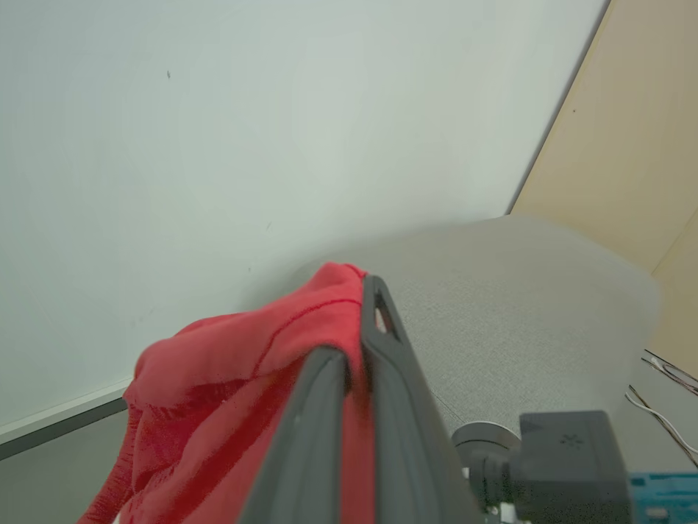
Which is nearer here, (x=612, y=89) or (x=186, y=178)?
(x=186, y=178)

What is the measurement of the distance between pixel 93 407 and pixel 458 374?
2.079ft

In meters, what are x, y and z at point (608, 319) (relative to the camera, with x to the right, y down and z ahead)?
(0.523, 0.116, 0.690)

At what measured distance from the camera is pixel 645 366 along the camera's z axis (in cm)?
112.5

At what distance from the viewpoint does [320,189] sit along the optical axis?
0.757 meters

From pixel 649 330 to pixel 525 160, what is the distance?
87.2cm

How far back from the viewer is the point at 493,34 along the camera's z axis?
2.899ft

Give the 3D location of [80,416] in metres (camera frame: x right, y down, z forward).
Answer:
(-0.476, 0.273, 0.609)

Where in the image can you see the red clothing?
(229,379)

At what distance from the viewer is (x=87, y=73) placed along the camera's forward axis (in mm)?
413

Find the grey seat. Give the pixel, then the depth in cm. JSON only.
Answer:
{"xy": [516, 291], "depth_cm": 69.5}

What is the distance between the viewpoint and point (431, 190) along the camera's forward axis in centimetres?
105.3

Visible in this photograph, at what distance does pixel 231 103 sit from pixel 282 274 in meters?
0.371

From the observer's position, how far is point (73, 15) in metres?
0.380

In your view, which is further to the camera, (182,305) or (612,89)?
(612,89)

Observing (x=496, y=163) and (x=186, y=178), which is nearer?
(x=186, y=178)

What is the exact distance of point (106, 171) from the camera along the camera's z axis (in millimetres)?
473

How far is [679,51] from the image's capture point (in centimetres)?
96.5

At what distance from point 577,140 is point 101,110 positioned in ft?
4.429
